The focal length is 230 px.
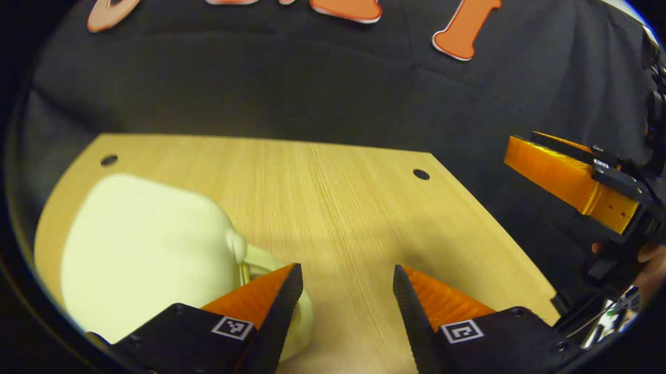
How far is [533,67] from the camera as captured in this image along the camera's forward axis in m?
0.480

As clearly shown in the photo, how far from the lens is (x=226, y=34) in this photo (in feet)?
1.121

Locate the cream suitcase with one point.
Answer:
[136,252]

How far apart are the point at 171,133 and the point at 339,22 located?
1.757ft

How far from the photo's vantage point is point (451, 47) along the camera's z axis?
0.436 metres

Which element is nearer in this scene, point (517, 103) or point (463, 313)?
point (463, 313)

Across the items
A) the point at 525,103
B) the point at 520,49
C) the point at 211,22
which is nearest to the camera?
the point at 211,22

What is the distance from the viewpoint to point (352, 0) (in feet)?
1.055

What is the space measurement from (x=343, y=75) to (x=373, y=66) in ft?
0.252

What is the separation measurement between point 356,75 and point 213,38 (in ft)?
1.154

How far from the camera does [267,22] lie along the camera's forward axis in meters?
0.344

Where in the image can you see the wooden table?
(338, 195)

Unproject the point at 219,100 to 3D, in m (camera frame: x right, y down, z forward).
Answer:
(-0.283, -0.232, 0.477)

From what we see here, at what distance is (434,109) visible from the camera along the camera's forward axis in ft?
2.037

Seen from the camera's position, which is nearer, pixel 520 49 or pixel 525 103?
pixel 520 49

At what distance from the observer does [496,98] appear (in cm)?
59.5

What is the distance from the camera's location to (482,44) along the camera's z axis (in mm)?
429

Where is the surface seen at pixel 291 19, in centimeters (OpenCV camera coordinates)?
(-9.7, -38.9, 35.0)

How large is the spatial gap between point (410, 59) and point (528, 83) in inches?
21.08
